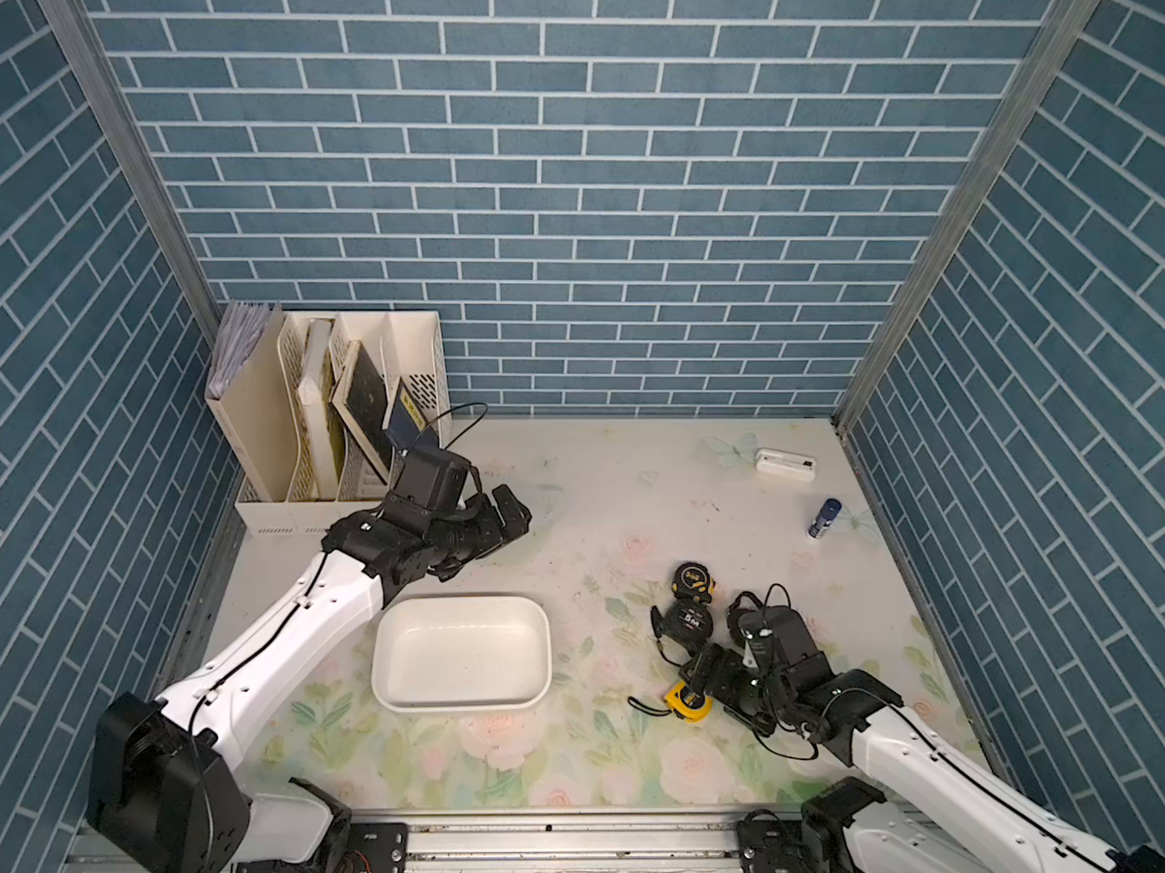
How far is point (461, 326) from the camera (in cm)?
110.0
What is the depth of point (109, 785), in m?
0.42
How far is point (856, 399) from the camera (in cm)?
121.6
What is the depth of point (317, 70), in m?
0.79
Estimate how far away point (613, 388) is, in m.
1.21
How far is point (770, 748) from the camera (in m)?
0.84
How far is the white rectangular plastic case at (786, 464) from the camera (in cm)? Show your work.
Endpoints: (755, 457), (816, 471)
Physical size: about 11.6 cm
Size in pixels = sqrt((816 - 755)^2 + (471 - 457)^2) = 63 px
Focal length: about 620 px
Depth = focal length * physical size / size in pixels = 620 * 11.6 / 63 = 114.2 cm
